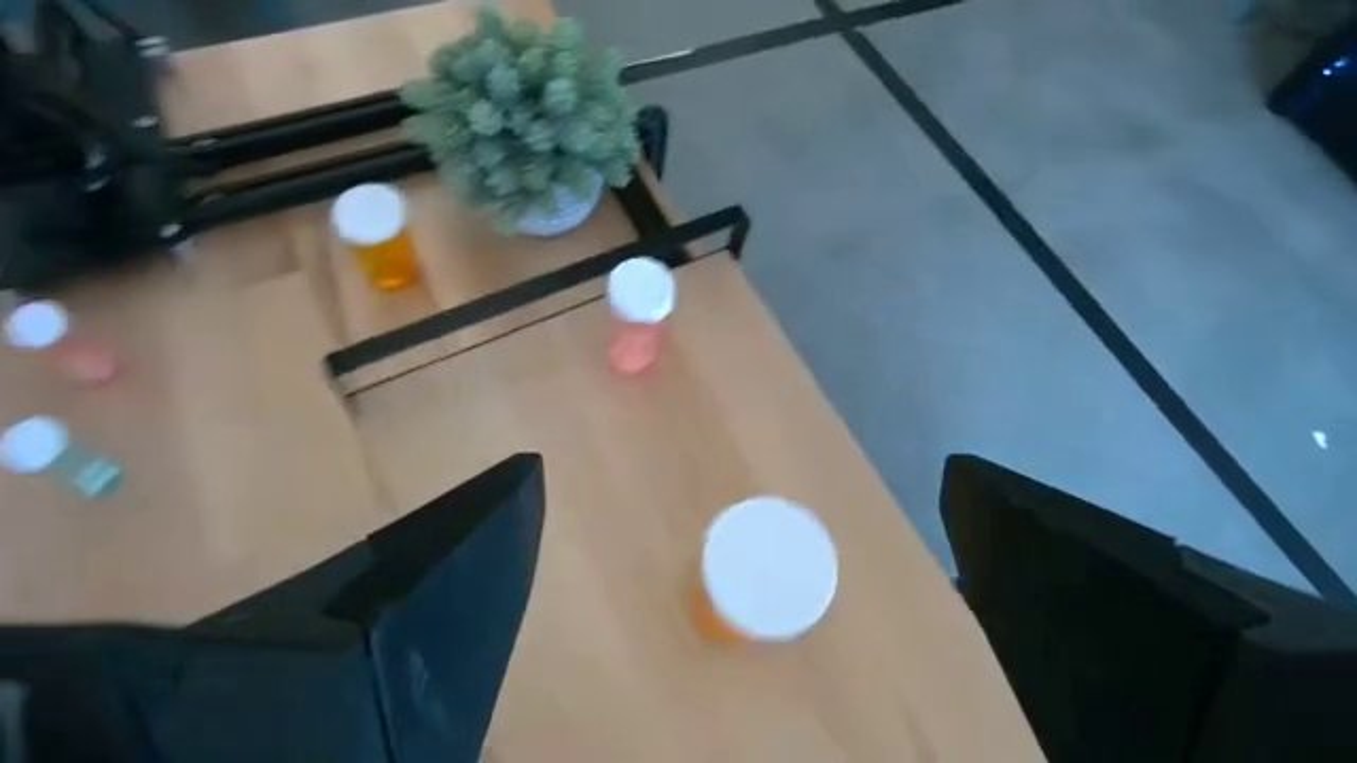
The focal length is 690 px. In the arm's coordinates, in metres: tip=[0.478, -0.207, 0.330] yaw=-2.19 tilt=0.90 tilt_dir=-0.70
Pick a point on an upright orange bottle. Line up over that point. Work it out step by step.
Upright orange bottle: pixel (766, 571)
Going straight down, the gripper lands at: (651, 666)
Error right in the image ≈ 0.032 m
Error up in the image ≈ 0.020 m
Image right, in the arm's axes = (cos(yaw), sin(yaw)) = (cos(-2.19), sin(-2.19)) = (-0.580, -0.814)
Image up, in the arm's axes = (-sin(yaw), cos(yaw)) = (0.814, -0.580)
Move = error right * image right + error up * image up = 0.032 * (-0.580, -0.814) + 0.020 * (0.814, -0.580) = (-0.002, -0.038) m
Target = tip + move = (0.478, -0.207) + (-0.002, -0.038) = (0.476, -0.245) m
Distance to move = sqrt((-0.002)^2 + (-0.038)^2) = 0.038 m
Already lined up (within 0.02 m)? 0.038 >= 0.02, so no
